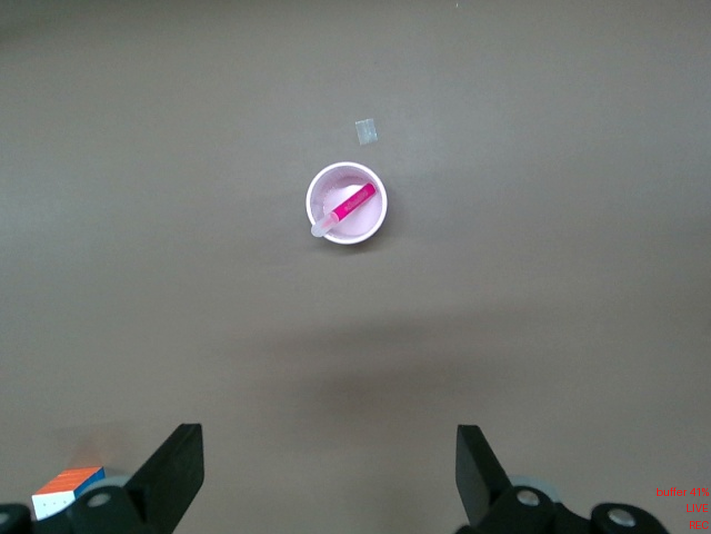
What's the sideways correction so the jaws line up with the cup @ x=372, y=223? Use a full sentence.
To line the gripper up with the cup @ x=372, y=223, it needs to move 2.7 centimeters to the right.

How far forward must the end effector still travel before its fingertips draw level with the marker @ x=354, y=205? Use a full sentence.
The approach depth from the fingertips to the marker @ x=354, y=205 is about 36.2 centimeters.

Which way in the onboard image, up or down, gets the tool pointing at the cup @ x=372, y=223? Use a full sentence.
To aim directly at the cup @ x=372, y=223, the end effector must shift, in its own camera frame, up.

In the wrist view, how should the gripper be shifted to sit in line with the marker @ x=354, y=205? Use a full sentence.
Getting the TCP in line with the marker @ x=354, y=205 takes 0.4 centimeters to the right and 11.0 centimeters up.

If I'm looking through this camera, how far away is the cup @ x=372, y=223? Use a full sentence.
The camera depth at the cup @ x=372, y=223 is 54.3 centimeters.

